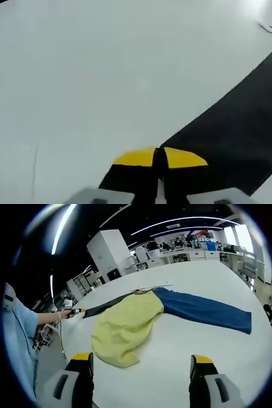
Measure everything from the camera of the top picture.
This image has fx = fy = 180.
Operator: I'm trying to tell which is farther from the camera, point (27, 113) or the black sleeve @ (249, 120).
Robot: The more distant is point (27, 113).
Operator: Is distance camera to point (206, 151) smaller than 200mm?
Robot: yes
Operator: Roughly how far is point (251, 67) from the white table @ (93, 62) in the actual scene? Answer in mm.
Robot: ~255mm
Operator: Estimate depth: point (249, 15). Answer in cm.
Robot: 36.7cm from the camera.
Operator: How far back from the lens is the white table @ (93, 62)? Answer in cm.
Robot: The white table @ (93, 62) sits about 26.5cm away.
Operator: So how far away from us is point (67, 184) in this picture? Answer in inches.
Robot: It's roughly 5.9in from the lens.
